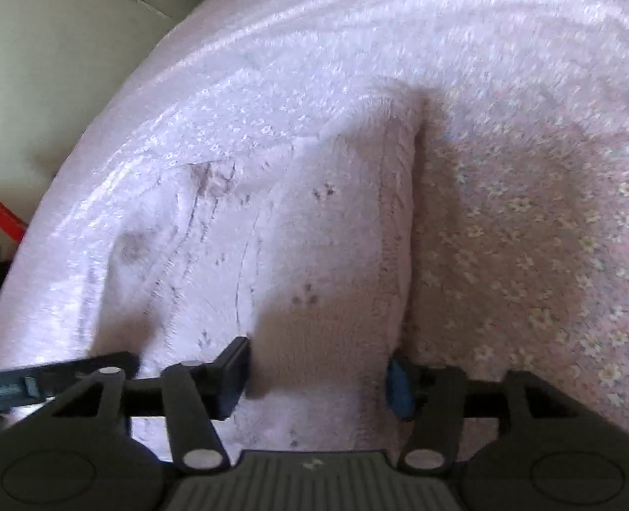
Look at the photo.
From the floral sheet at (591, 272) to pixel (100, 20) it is 266.4 centimetres.
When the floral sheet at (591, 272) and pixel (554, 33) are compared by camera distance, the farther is pixel (554, 33).
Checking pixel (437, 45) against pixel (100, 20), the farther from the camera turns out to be pixel (100, 20).
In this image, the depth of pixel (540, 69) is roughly 25.5 centimetres.
